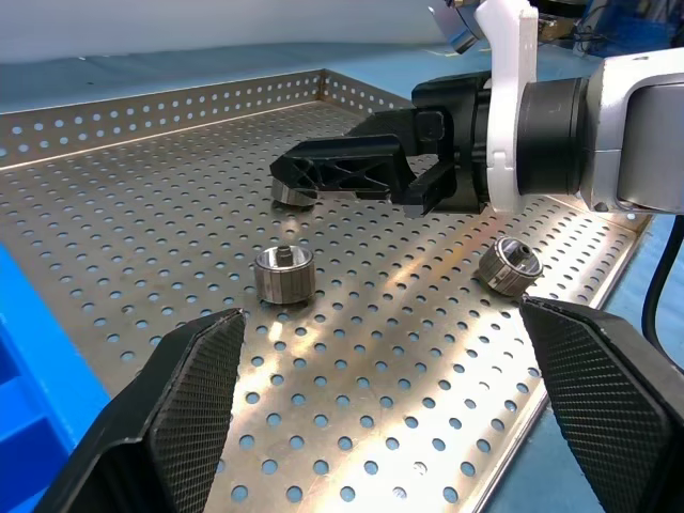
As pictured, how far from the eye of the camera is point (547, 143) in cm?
16.7

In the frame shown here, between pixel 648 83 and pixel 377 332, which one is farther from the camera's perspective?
pixel 377 332

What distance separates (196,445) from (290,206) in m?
0.266

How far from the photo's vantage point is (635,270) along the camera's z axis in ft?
1.045

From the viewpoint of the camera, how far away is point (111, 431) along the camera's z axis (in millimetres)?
60

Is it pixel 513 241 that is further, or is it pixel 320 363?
pixel 513 241

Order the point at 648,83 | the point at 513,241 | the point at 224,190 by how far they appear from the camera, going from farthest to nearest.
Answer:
the point at 224,190 → the point at 513,241 → the point at 648,83

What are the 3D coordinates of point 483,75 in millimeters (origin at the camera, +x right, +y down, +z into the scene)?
(64, -84, 188)

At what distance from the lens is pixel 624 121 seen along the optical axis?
147mm

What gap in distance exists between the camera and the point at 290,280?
0.761 feet

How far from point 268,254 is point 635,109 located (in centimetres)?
18.1

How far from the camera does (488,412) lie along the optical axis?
0.667ft

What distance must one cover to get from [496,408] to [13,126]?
15.31 inches

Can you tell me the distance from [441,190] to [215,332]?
5.52 inches

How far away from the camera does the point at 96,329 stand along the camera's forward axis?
8.31 inches

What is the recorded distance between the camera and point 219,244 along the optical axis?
0.280 m

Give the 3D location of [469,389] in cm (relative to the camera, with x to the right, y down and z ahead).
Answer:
(6.4, 6.5, 21.1)

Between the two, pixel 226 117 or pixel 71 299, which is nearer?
pixel 71 299

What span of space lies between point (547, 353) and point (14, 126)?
0.392 meters

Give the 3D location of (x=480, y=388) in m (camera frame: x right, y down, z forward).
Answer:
(0.070, 0.065, 0.214)

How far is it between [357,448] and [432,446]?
0.034 meters

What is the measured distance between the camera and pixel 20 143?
32.2cm

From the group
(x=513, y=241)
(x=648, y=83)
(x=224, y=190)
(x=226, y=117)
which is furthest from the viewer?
(x=226, y=117)
